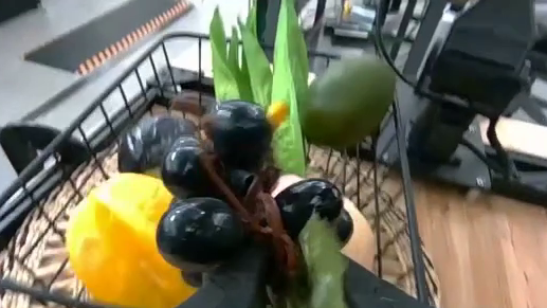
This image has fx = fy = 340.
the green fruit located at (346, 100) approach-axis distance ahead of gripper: 17 cm
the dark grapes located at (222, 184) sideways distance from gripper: 2 cm left
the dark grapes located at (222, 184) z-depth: 11 cm
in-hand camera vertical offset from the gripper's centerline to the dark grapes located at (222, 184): 2 cm up
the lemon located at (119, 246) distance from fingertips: 10 cm
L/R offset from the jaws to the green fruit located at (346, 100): 6 cm right
